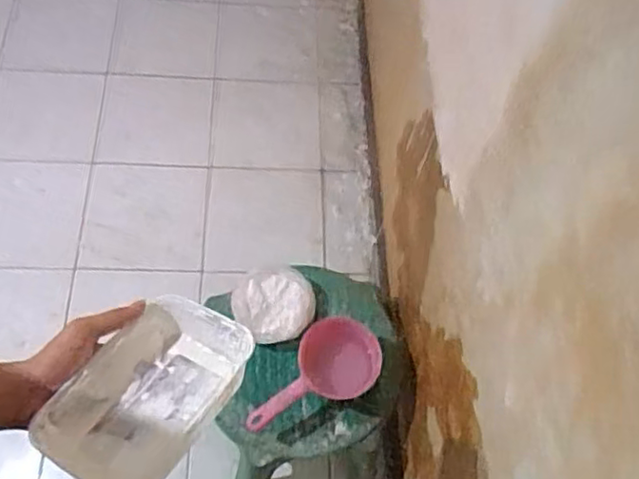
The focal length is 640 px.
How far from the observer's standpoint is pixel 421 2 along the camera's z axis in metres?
1.487

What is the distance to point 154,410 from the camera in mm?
554

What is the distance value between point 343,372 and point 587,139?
2.049ft

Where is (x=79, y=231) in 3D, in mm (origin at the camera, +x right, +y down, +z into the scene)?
(-592, -20, 1579)

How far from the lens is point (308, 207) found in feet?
5.412

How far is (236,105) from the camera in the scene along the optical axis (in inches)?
70.52

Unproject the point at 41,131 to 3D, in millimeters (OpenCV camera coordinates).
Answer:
(-737, -286, 1693)

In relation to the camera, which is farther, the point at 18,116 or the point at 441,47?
the point at 18,116

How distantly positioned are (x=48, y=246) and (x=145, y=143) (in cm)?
37.5

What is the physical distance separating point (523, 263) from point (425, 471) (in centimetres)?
56.8

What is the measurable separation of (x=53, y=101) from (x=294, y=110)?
65.7 cm

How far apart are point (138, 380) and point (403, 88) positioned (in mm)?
1272

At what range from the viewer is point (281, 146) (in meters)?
1.741

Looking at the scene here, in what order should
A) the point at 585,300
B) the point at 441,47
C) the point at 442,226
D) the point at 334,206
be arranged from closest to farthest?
the point at 585,300, the point at 442,226, the point at 441,47, the point at 334,206

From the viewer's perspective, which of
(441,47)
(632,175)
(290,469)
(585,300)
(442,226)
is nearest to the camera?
(632,175)

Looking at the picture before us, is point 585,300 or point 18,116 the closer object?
point 585,300

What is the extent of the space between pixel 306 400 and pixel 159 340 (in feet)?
2.241

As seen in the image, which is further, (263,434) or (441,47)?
(441,47)

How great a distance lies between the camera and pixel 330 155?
170.4cm

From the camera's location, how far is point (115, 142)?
5.585 ft

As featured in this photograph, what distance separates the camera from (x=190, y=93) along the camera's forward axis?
178.9 cm

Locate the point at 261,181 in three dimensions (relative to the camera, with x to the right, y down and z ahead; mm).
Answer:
(-154, -155, 1690)

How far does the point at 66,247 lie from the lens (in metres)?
1.562
